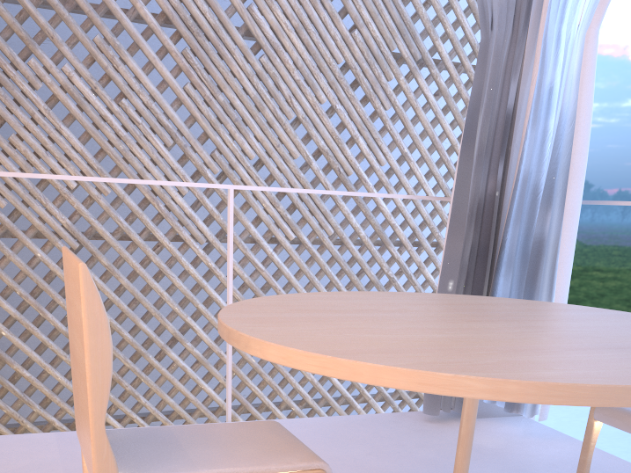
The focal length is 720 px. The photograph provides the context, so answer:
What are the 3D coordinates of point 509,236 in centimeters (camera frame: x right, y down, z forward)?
(41, 0, 166)

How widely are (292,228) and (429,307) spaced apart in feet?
8.11

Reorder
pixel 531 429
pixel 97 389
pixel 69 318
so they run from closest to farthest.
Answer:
pixel 97 389 < pixel 69 318 < pixel 531 429

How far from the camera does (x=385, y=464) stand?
1348 millimetres

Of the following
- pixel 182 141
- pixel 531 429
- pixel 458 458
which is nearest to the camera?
pixel 458 458

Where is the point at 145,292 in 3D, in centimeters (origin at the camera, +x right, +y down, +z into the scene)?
(-72, 23, 320)

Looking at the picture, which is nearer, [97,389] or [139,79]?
[97,389]

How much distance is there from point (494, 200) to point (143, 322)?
1.89m

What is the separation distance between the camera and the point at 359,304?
0.99m

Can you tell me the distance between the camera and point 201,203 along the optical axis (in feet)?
10.7

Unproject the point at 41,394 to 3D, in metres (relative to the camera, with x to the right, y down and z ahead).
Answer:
(-1.60, 0.87, 4.18)

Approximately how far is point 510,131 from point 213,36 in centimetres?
175

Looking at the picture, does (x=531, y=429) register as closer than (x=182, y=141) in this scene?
Yes

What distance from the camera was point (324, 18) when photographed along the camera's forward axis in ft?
11.4

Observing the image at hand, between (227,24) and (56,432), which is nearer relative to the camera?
(56,432)

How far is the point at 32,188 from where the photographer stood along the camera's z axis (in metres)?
2.92

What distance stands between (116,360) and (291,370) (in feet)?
4.36

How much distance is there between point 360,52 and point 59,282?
2.00 metres

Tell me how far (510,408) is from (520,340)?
857 mm

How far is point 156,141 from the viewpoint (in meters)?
3.15

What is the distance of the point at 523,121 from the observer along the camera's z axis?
170 centimetres

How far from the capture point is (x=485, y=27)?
165 cm

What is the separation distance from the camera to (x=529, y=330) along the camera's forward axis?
0.84m
